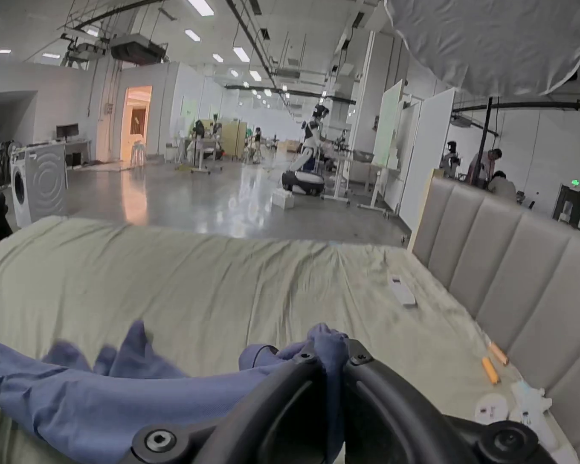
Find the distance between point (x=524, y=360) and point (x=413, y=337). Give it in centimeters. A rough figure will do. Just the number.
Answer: 29
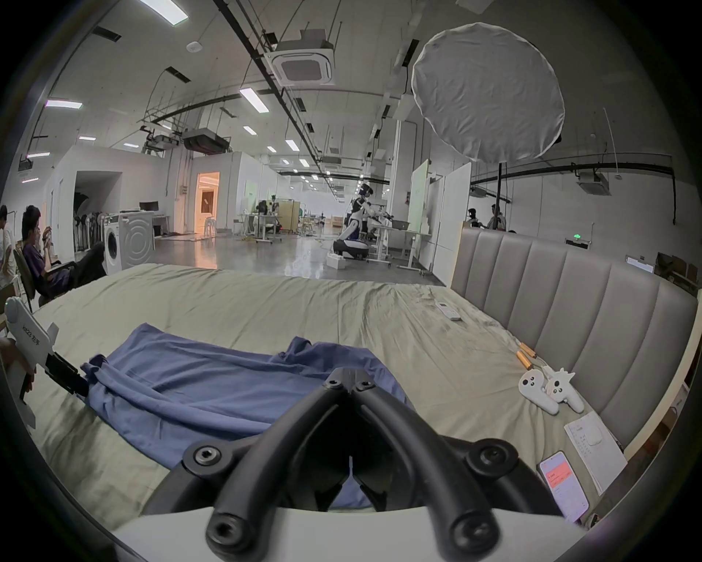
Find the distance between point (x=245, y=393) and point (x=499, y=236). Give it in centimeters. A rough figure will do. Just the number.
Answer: 96
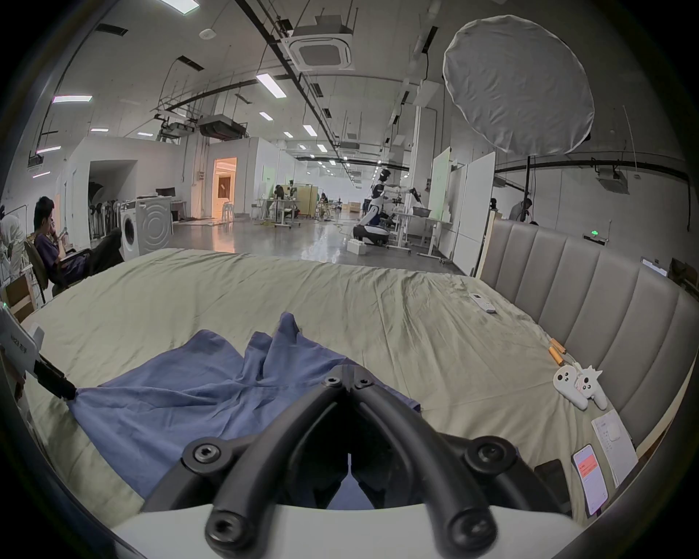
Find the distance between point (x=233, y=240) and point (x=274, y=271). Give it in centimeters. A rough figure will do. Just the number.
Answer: 361
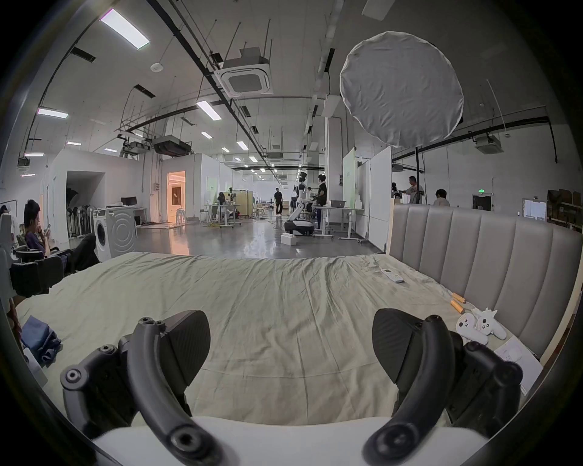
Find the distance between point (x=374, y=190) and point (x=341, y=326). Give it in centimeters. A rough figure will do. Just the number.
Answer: 318
